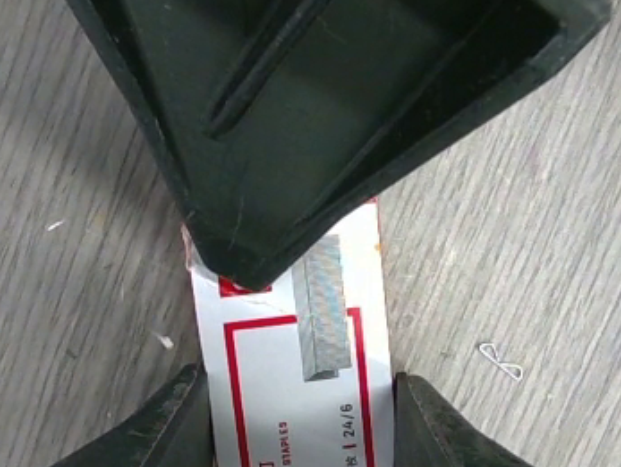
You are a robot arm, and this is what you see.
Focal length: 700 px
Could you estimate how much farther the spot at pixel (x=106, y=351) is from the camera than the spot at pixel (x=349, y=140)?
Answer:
Along the optical axis, the spot at pixel (x=106, y=351) is offset behind the spot at pixel (x=349, y=140) by 4.7cm.
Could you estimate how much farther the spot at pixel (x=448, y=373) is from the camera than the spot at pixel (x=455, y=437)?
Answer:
Along the optical axis, the spot at pixel (x=448, y=373) is offset behind the spot at pixel (x=455, y=437) by 5.2cm.
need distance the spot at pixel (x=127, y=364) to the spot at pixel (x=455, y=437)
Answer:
Going straight from the spot at pixel (x=127, y=364) to the spot at pixel (x=455, y=437) covers 7.6cm.
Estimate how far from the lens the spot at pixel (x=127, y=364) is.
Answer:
Measured from the camera, the spot at pixel (x=127, y=364) is 14.8cm away.
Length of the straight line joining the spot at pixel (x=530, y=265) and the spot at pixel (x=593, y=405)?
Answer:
The spot at pixel (x=530, y=265) and the spot at pixel (x=593, y=405) sit about 3.6cm from each other.
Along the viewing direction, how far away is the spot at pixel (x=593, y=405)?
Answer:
The spot at pixel (x=593, y=405) sits 15.7cm from the camera.
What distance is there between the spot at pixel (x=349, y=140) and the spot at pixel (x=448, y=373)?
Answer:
A string stretched from the spot at pixel (x=349, y=140) to the spot at pixel (x=448, y=373) would measure 7.3cm.
